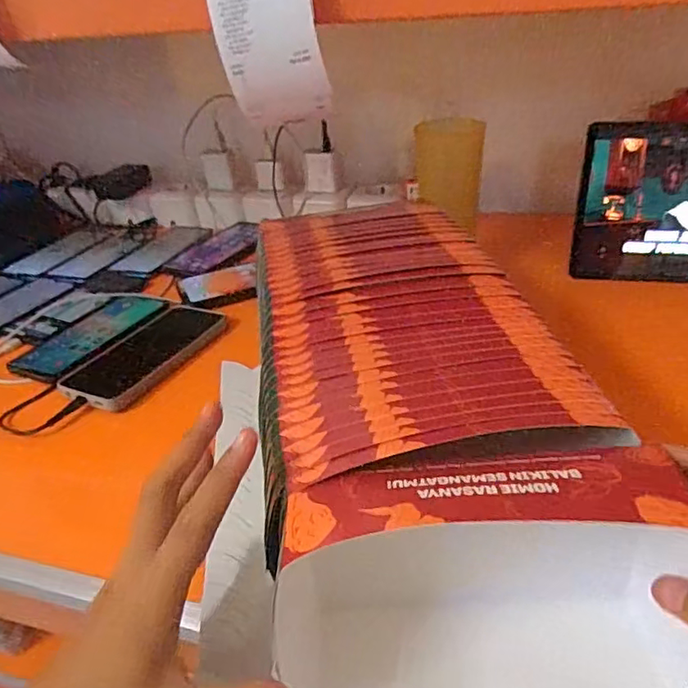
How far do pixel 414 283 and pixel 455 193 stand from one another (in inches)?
10.72

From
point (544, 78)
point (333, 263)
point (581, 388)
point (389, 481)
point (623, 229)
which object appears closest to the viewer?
point (389, 481)

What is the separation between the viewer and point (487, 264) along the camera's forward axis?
0.414m

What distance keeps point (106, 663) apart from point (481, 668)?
18.5 cm

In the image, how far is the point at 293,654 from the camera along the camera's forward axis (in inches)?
11.88

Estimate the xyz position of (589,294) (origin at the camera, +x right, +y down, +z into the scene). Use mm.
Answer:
(341, -68, 787)

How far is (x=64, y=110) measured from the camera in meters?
0.977

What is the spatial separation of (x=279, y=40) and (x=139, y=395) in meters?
0.321

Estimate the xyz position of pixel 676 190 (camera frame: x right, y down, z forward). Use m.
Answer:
(0.340, -0.157, 0.582)

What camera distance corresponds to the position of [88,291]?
0.716 m

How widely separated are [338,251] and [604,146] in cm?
32.6

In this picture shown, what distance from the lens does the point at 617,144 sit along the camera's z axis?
581mm

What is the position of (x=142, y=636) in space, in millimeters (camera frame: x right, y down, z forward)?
(-84, 122, 234)

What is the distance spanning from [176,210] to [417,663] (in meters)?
0.780

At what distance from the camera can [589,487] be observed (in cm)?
22.6

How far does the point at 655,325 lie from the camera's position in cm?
75.0

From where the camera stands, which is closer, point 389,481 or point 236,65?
point 389,481

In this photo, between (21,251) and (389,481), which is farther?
(21,251)

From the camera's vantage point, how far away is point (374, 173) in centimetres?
89.4

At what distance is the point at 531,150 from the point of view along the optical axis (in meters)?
0.844

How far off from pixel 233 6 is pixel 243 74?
0.150 feet

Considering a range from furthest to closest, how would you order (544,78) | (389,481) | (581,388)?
(544,78) > (581,388) > (389,481)

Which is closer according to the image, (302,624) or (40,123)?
(302,624)
